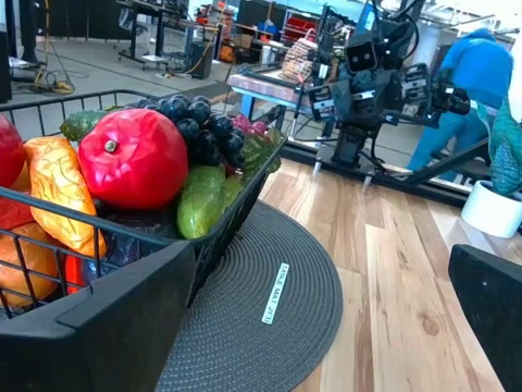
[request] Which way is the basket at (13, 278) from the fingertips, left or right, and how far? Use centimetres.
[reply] I'd say 20.4cm to the left.
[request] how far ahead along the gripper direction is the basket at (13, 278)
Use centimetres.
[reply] Approx. 10.7cm.
